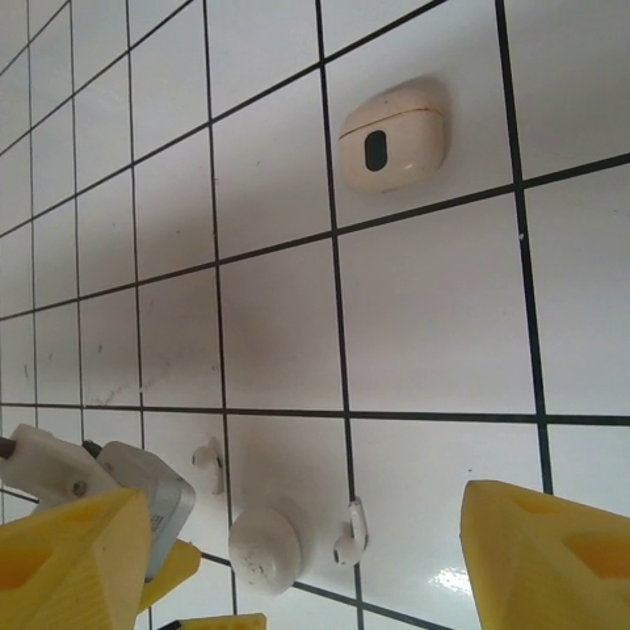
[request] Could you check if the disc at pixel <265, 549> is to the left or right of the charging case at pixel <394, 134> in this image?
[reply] left
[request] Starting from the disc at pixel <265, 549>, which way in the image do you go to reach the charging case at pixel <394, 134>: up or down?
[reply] up
